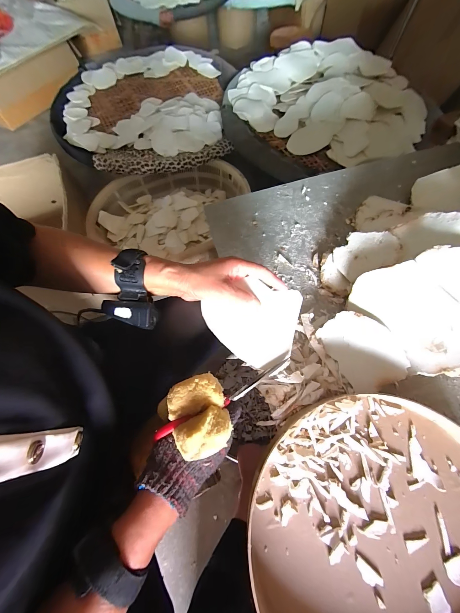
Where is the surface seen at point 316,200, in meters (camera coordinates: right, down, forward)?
(0.175, -0.214, 0.489)

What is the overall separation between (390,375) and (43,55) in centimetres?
282.2

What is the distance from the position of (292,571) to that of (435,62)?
1954mm

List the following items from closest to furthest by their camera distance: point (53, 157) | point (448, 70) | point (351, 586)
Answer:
1. point (351, 586)
2. point (53, 157)
3. point (448, 70)

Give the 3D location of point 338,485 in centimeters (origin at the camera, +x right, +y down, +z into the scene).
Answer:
(13.3, 22.0, 29.9)

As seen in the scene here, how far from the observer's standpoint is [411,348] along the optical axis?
0.338 m

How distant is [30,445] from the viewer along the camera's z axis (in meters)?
0.189

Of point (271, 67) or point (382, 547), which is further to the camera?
point (271, 67)

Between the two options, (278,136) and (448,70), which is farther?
(448,70)

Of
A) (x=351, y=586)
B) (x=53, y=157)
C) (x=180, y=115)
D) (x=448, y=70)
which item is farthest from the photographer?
(x=448, y=70)

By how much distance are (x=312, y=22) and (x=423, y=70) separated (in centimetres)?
79.0

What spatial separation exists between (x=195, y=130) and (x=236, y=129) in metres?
0.172

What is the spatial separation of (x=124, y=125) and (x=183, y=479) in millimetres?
1355

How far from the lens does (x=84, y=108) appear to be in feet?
3.875

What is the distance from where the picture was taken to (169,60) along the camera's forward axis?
1.303m

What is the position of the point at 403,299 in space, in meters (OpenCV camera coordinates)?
(0.243, -0.010, 0.342)

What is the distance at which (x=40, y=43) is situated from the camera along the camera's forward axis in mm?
1643

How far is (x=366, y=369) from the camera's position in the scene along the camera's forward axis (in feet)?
1.145

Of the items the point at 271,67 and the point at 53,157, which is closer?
the point at 53,157

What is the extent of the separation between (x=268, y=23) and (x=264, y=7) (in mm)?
93

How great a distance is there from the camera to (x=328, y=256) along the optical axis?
416 mm

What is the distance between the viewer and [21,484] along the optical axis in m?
0.180

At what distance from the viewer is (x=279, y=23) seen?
5.203 feet
